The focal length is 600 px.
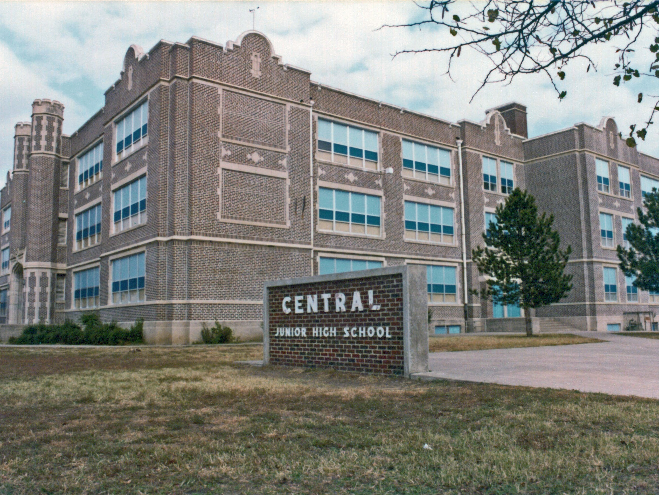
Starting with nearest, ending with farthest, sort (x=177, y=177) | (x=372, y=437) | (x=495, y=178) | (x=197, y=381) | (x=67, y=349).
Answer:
(x=372, y=437), (x=197, y=381), (x=67, y=349), (x=177, y=177), (x=495, y=178)

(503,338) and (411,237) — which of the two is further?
(411,237)

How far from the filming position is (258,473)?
4244 mm

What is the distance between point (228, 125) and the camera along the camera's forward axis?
27.1 meters

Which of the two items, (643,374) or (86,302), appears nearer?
(643,374)

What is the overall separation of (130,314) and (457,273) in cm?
1913

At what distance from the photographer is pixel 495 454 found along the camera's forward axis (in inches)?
177

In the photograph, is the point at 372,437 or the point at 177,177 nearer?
the point at 372,437

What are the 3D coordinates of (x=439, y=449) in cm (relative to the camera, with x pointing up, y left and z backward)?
(-162, -88, -478)

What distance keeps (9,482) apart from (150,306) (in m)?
22.4

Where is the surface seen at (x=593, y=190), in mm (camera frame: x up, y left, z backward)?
(3783, -17454, -39213)

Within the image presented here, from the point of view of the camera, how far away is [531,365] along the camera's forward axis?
11955 mm

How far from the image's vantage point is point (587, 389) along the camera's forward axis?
814 centimetres

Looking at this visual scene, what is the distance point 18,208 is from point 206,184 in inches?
978

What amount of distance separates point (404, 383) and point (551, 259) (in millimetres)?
20532

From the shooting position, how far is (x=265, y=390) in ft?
28.1

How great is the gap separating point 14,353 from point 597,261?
111 feet

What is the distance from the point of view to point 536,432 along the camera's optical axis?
532 cm

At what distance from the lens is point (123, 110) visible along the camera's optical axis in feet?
99.6

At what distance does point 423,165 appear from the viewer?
116 ft

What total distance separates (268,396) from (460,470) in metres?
4.16

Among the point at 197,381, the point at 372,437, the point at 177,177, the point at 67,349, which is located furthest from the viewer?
the point at 177,177

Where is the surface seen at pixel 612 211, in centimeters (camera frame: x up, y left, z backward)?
(249, -1957, -4106)
